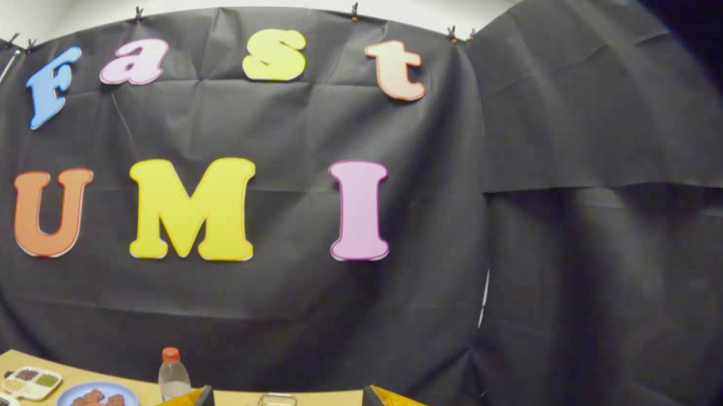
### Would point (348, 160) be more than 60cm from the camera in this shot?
Yes.

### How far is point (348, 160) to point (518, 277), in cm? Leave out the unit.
60.1

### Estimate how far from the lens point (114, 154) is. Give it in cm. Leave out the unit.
67.0

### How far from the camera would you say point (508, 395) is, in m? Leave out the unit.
0.620

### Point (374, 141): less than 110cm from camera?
Yes.

